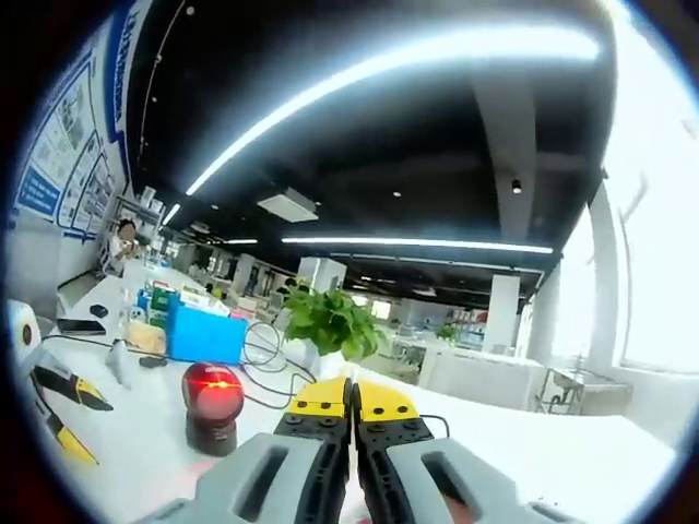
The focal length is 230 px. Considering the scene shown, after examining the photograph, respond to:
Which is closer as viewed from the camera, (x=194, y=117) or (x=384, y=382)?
(x=384, y=382)

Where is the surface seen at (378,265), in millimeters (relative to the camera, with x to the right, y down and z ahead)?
(339, -85, 5189)

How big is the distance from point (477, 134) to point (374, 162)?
1.286 m

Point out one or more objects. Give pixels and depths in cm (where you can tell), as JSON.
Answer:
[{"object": "scanner", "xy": [213, 407], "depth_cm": 21.3}, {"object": "plant", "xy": [333, 324], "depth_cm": 70.2}, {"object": "table", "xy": [131, 459]}]

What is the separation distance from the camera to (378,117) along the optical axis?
75.83 inches

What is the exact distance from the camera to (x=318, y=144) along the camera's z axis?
2486mm

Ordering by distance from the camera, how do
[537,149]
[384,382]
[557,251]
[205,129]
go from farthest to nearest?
1. [557,251]
2. [205,129]
3. [537,149]
4. [384,382]

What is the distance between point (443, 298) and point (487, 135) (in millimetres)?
3997

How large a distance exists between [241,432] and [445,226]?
368.4cm

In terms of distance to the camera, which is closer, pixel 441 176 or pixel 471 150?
pixel 471 150

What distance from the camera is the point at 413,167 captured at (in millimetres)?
2511

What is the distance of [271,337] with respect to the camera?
3.608 feet

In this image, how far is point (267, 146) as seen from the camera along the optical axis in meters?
2.648

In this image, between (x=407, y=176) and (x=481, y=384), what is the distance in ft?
8.227

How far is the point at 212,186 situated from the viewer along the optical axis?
3.846 metres

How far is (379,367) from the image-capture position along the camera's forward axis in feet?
12.313

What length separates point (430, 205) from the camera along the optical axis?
10.225 ft

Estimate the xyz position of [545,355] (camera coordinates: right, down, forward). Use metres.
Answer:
(3.163, 1.490, 2.891)
